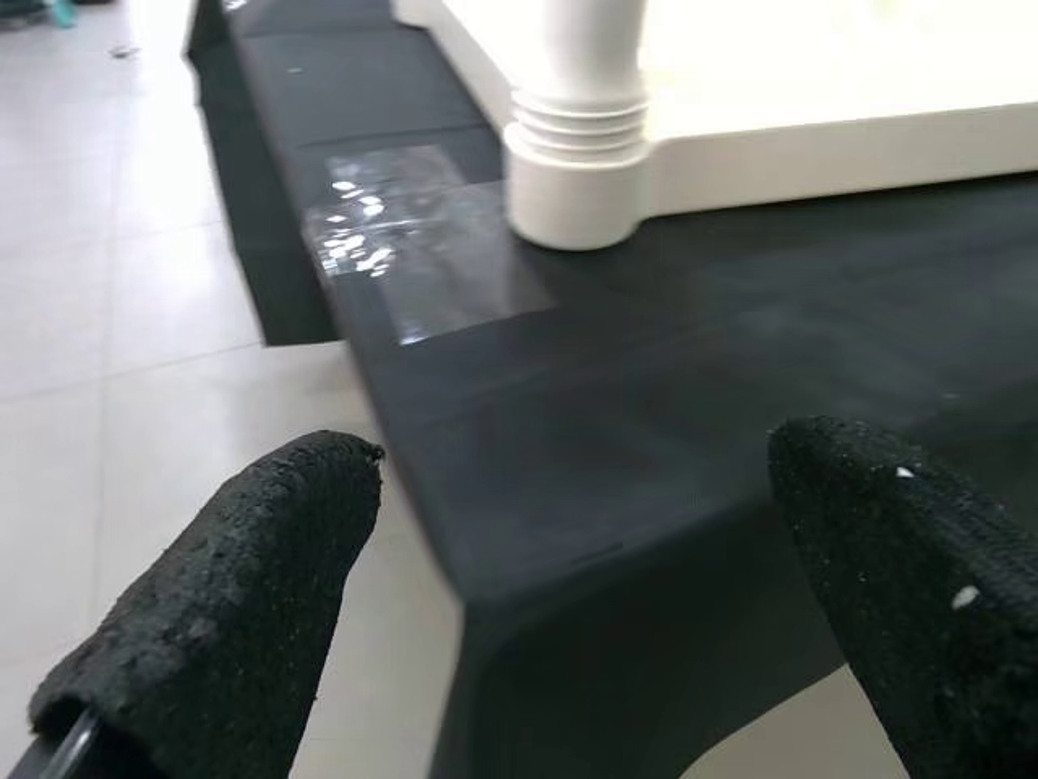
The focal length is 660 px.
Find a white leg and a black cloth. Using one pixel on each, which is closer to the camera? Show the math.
White leg: pixel (574, 138), depth ≈ 21.7 cm
Black cloth: pixel (920, 563), depth ≈ 6.6 cm
Depths: 6.6 < 21.7
Closer to the camera: black cloth
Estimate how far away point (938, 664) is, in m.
0.06
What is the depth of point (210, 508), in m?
0.07
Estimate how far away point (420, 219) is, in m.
0.25
